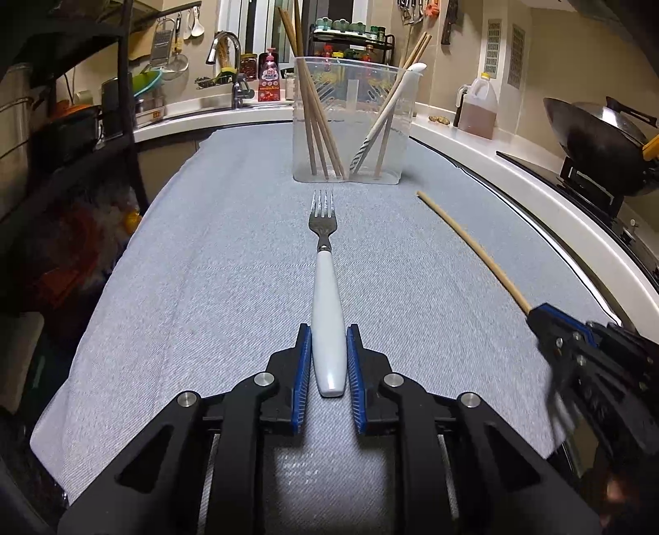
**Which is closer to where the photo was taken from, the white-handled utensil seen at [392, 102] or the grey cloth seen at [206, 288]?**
The grey cloth, it seems.

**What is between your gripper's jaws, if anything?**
The white handle of a fork

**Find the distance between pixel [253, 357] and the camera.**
Close to 0.120 m.

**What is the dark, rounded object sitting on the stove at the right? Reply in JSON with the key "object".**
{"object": "wok"}

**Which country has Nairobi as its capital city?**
Nairobi is the capital of Kenya.

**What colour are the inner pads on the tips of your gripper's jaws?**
The inner pads are blue.

